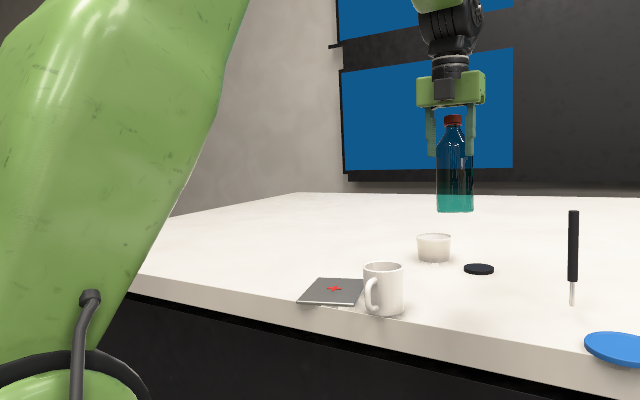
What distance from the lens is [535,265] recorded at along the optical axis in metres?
1.058

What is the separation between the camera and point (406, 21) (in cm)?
308.1

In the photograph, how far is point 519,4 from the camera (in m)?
2.695

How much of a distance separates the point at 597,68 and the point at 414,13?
1.205 metres

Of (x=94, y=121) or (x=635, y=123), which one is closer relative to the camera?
(x=94, y=121)

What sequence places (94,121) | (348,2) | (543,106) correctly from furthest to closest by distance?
1. (348,2)
2. (543,106)
3. (94,121)

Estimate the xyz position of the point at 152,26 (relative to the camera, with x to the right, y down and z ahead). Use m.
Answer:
(-0.098, -0.102, 0.256)

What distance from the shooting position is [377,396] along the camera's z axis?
2.881 feet

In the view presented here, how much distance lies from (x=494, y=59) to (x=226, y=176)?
8.764 feet

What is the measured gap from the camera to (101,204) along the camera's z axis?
23.4 centimetres

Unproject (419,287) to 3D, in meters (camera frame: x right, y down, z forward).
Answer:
(0.214, 0.188, 0.941)

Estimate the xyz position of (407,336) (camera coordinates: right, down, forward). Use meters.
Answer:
(0.154, 0.240, 0.770)

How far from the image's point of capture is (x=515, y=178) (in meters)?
2.835

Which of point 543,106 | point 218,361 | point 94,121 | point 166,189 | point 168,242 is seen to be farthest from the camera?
point 543,106

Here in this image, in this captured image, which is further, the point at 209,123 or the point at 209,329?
the point at 209,329

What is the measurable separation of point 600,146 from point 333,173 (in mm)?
1914

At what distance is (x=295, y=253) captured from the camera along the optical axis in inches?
51.10

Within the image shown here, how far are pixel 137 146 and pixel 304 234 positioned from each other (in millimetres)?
1336

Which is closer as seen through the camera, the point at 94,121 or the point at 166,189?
the point at 94,121

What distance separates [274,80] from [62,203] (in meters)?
3.856

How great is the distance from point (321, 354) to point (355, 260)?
31.2 cm

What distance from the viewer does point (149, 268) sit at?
47.65 inches

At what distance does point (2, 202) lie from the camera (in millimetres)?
205
